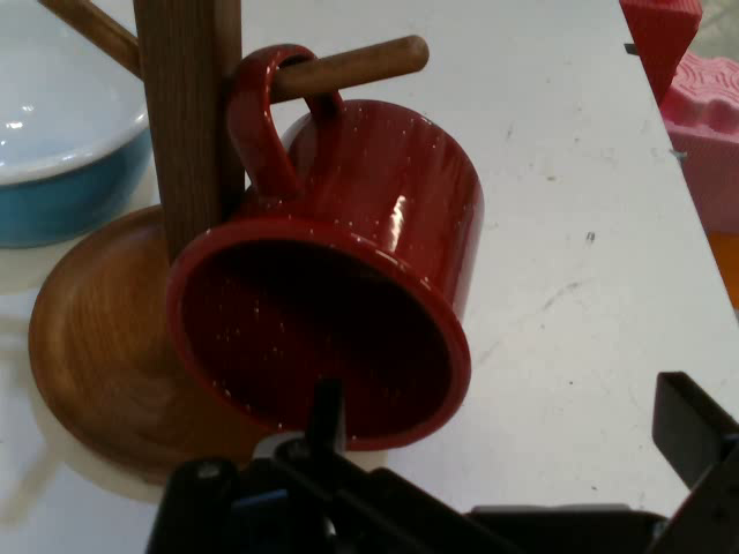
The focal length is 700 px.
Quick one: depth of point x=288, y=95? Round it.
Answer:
About 8 in
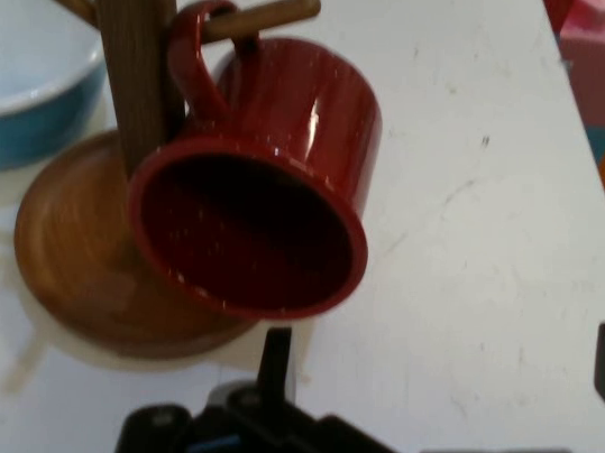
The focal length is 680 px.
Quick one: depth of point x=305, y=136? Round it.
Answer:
About 10 in
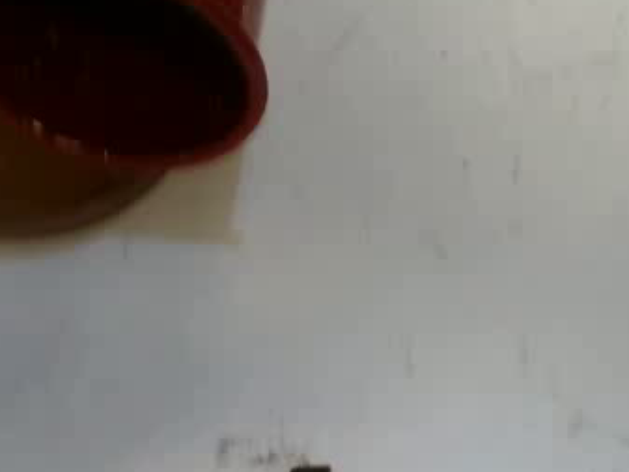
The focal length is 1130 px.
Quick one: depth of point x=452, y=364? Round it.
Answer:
About 16 in
